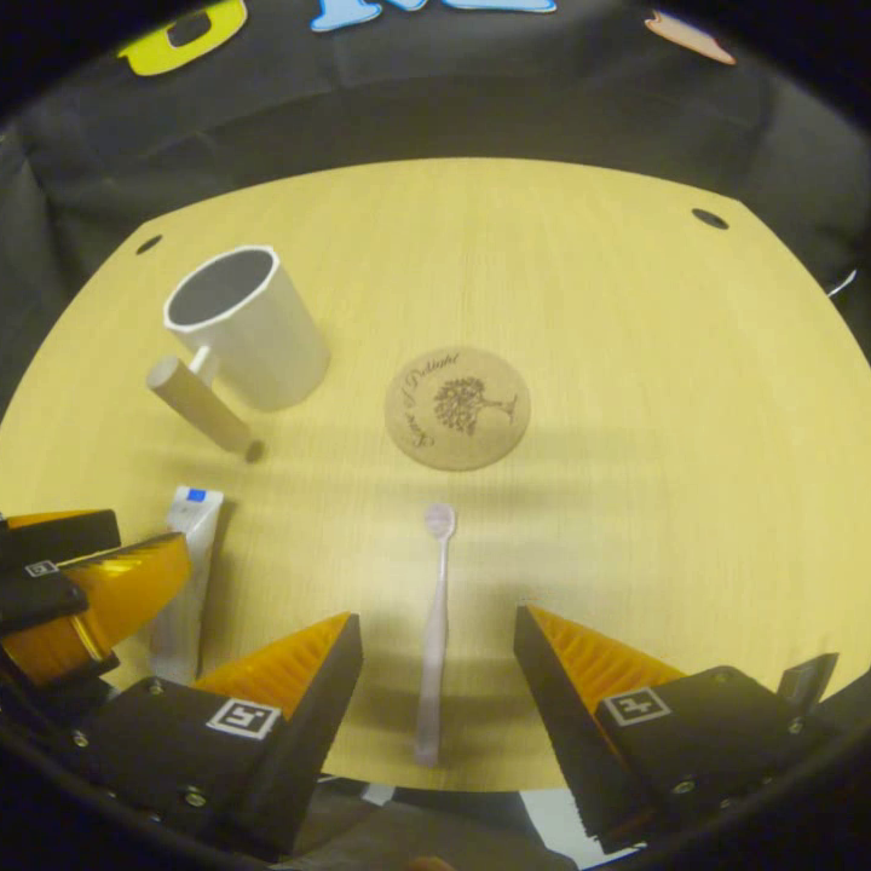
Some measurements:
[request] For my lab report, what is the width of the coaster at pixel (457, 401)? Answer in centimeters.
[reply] That'd be about 7.9 centimeters.
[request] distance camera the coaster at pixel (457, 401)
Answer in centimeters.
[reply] Roughly 21.1 centimeters from the viewpoint.
